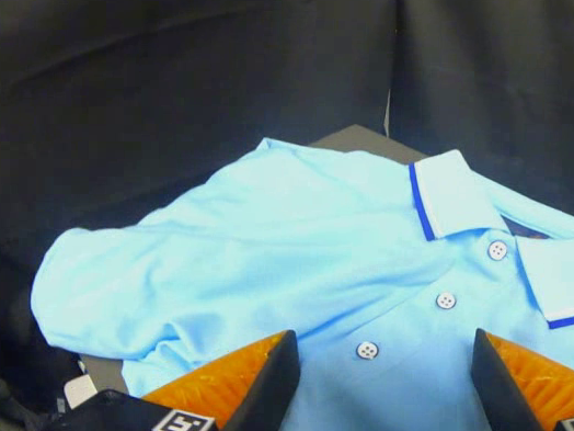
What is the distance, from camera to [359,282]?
181 mm

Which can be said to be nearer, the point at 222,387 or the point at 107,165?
the point at 222,387

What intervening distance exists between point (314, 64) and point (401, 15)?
218 millimetres

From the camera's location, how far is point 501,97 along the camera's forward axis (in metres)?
0.584

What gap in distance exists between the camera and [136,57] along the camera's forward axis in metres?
0.509

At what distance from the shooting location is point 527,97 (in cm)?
54.7

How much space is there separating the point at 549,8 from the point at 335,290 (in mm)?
673

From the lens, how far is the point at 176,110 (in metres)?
0.590

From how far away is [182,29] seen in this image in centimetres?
50.7

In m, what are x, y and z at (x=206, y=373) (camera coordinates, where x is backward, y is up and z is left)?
(-0.119, -0.065, 0.034)

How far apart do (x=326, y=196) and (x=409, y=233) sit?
0.069m

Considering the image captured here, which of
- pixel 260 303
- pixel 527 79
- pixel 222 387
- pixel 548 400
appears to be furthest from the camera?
pixel 527 79

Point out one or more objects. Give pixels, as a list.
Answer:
- light blue short-sleeved polo shirt (343, 272)

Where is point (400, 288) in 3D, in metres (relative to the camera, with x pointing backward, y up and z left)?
(-0.178, -0.045, -0.058)

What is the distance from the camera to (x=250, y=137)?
0.668 metres

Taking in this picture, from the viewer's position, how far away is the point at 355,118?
2.354ft

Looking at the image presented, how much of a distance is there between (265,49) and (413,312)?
57.0cm

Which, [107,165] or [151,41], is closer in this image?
[151,41]
